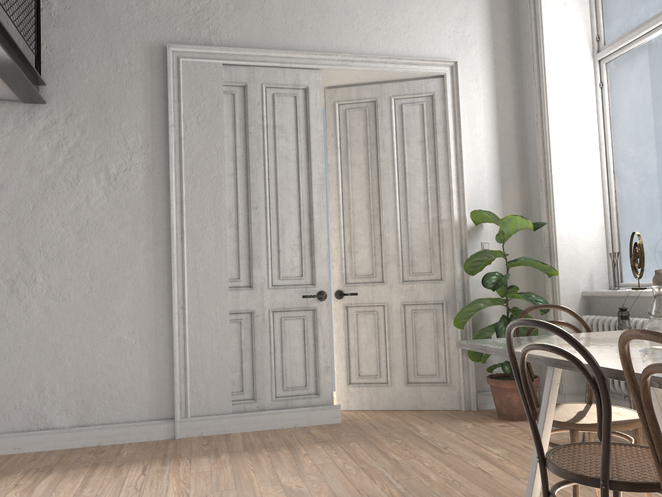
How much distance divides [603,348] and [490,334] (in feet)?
8.20

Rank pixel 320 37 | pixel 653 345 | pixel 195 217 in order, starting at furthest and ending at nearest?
1. pixel 320 37
2. pixel 195 217
3. pixel 653 345

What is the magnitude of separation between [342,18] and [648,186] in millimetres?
2731

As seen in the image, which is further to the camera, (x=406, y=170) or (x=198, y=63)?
(x=406, y=170)

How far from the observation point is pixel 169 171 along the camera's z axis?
4.26m

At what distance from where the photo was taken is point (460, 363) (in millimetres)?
4723

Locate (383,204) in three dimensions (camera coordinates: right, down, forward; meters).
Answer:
(0.45, -0.42, 4.92)

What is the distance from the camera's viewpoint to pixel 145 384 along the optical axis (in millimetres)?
4163

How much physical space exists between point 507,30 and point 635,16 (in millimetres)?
1028

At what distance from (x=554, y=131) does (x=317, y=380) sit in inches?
109

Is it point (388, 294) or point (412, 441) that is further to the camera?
point (388, 294)

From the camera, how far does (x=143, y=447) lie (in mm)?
3945

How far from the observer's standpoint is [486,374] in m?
4.77

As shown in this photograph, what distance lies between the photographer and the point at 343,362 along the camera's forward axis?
16.1 ft

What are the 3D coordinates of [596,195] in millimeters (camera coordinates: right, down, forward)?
(2181, -479, 4713)

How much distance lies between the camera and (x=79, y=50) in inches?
166

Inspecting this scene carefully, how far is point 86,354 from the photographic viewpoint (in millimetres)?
4085

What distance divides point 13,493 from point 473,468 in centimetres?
252

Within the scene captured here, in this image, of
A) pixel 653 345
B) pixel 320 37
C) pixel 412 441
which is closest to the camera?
pixel 653 345

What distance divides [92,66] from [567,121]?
3.74m

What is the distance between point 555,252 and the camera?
181 inches

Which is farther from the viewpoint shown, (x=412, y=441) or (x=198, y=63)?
(x=198, y=63)

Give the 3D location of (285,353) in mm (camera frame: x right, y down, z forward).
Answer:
(-354, 771, 4447)
